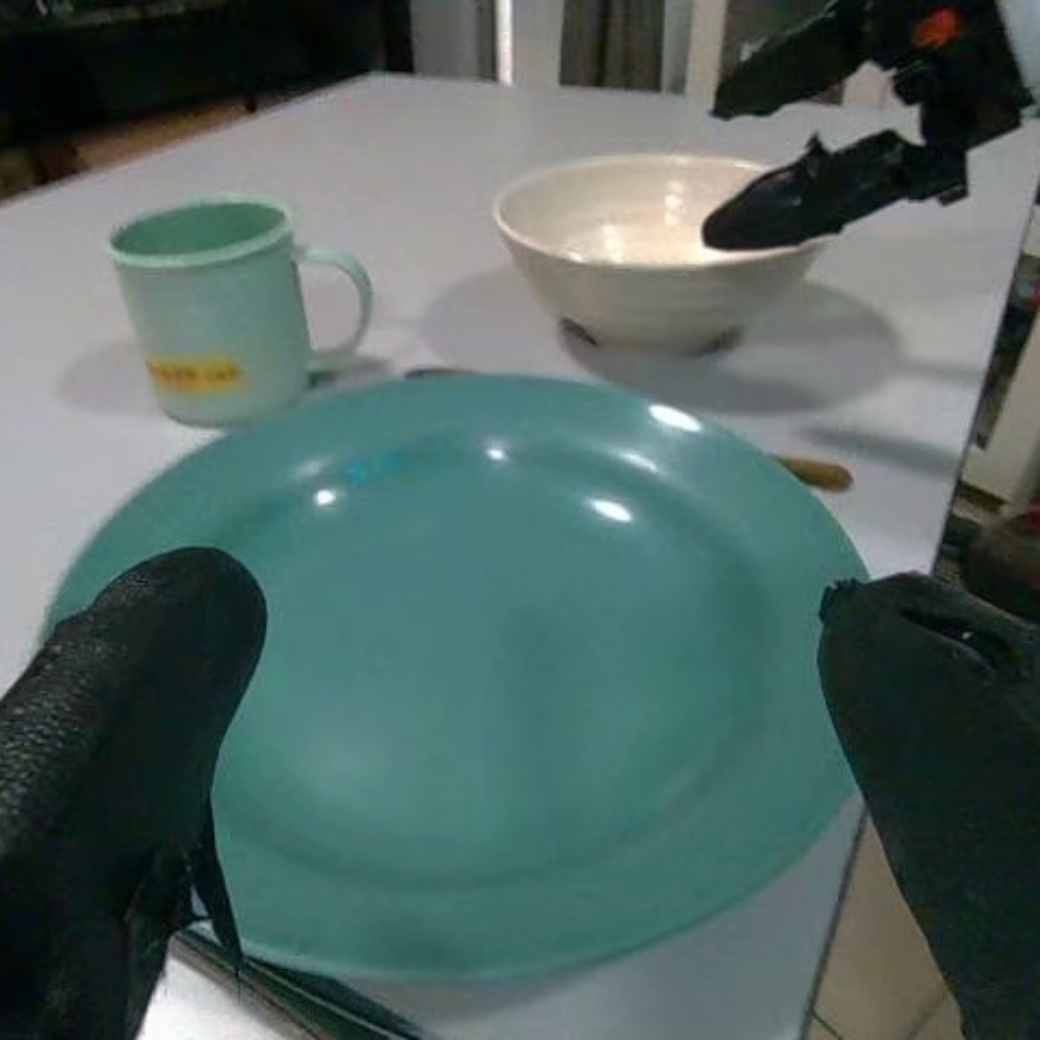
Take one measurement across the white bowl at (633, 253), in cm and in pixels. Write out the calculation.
Real size ≈ 12.5 cm
Opposite edges: (512, 253), (815, 253)
Size in the image = 815 - 512 = 303 px
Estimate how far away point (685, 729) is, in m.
0.229
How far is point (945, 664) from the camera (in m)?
0.077
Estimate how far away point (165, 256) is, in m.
0.390
